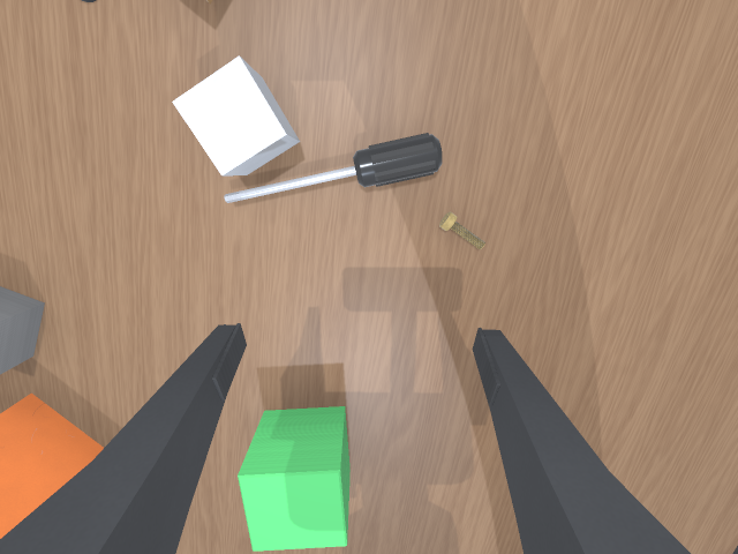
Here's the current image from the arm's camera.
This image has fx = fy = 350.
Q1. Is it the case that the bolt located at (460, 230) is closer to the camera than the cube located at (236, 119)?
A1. no

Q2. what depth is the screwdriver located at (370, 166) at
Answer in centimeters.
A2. roughly 19 centimeters

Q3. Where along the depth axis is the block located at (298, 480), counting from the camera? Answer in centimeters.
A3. roughly 20 centimeters

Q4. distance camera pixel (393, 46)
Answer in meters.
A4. roughly 0.19 meters

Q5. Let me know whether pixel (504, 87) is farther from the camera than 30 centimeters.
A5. no

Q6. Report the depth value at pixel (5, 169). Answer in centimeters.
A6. roughly 21 centimeters

